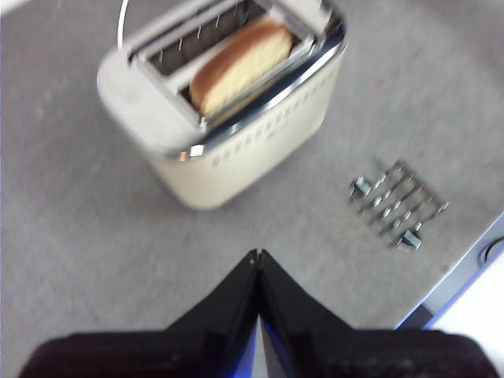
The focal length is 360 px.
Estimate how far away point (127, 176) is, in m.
0.506
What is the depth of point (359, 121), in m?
0.533
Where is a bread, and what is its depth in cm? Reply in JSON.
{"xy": [261, 43], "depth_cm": 33.5}
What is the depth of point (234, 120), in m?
0.329
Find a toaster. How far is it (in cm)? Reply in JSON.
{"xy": [207, 157], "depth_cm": 33.3}
